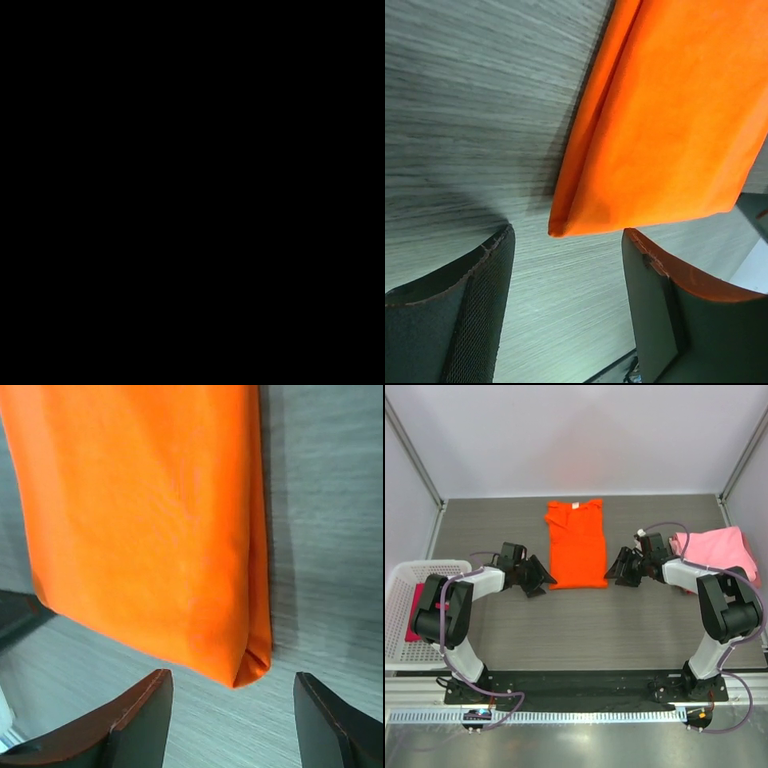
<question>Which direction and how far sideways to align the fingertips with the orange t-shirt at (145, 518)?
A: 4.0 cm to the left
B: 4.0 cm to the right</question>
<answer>A</answer>
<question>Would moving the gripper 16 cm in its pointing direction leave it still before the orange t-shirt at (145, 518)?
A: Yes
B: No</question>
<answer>B</answer>
